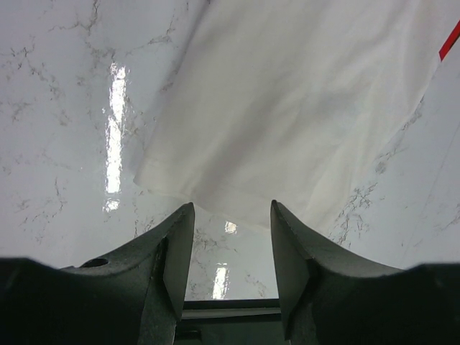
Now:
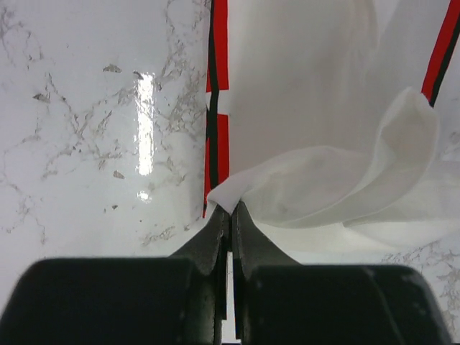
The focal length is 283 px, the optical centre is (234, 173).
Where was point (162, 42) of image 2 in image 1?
out of view
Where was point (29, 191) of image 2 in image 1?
[143, 106]
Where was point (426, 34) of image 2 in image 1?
out of view
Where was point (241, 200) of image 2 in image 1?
moved
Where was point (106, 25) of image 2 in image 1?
out of view
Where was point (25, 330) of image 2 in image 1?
on the gripper
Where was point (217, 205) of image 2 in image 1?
on the gripper
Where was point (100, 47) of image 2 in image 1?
out of view
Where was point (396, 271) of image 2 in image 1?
on the gripper
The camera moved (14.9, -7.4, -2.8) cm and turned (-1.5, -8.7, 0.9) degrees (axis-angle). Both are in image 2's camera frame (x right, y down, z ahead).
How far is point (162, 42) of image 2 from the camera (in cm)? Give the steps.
Same point in image 1: out of view, so can't triangulate
Depth by eye ≈ 22.0 cm
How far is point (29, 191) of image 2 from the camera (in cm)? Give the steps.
Same point in image 1: (143, 106)
Lens distortion: small
With the camera's turn undone = (143, 106) rotated by (1.5, 8.7, -0.9) degrees = (187, 102)
Disparity in x = 187 - 29 = 158 px
Pixels from centre = 187 - 234 = -47 px
Depth = (focal length × move right - pixels from centre × move ahead) / disparity = (283 × 14.9 - (-47) × (-2.8)) / 158 = (4216.7 - 131.6) / 158 = 4085.1 / 158 = 25.9 cm
